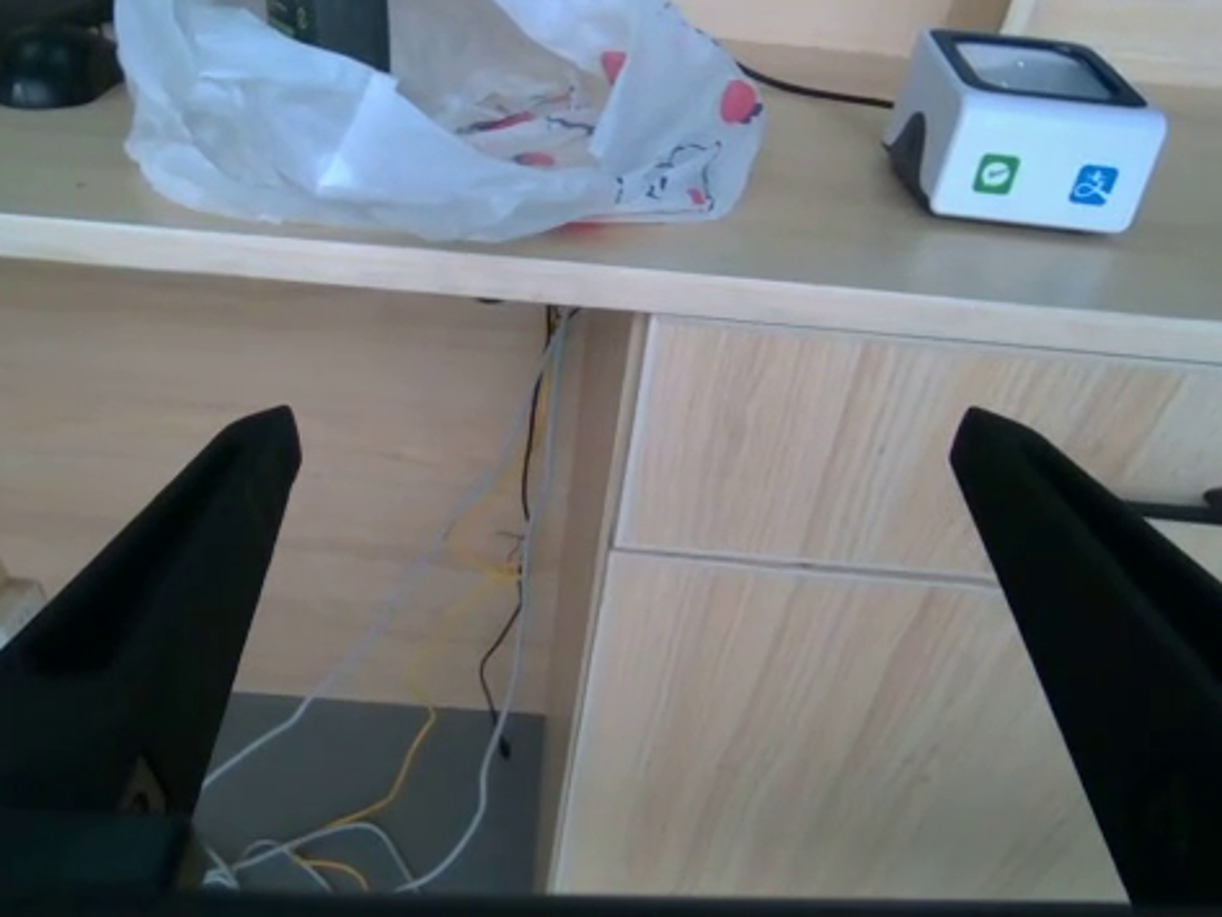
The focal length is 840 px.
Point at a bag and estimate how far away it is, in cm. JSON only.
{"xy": [561, 112], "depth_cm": 46.1}
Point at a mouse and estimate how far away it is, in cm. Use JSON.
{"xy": [58, 73], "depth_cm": 41.9}
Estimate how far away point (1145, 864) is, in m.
0.087
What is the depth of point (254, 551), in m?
0.113
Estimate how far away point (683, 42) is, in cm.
40.8
